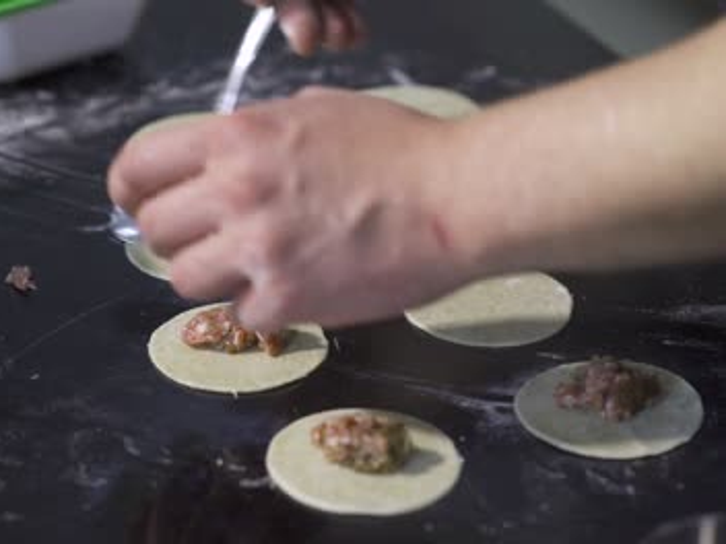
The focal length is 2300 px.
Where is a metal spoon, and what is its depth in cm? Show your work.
Position in the image: (221, 104)
Endpoints: (118, 238), (273, 9)
Size in the image = sqrt((273 - 118)^2 + (238 - 9)^2) = 277 px
Physical size ≈ 14.8 cm
Distance from the camera = focal length * physical size / size in the image = 2300 * 14.8 / 277 = 122.9 cm
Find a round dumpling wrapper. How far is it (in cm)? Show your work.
Position in the image: (361, 487)
Endpoints: (267, 466), (460, 472)
Size in the image = sqrt((460 - 267)^2 + (472 - 466)^2) = 193 px
Physical size ≈ 7.7 cm
Distance from the camera = focal length * physical size / size in the image = 2300 * 7.7 / 193 = 91.8 cm
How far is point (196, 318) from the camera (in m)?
1.007
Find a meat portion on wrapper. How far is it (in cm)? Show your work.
Position in the image: (229, 334)
Endpoints: (186, 326), (285, 345)
Size in the image = sqrt((285 - 186)^2 + (345 - 326)^2) = 101 px
Physical size ≈ 4.4 cm
Distance from the camera = focal length * physical size / size in the image = 2300 * 4.4 / 101 = 100.2 cm
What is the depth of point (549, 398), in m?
0.955
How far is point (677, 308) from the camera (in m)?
1.018
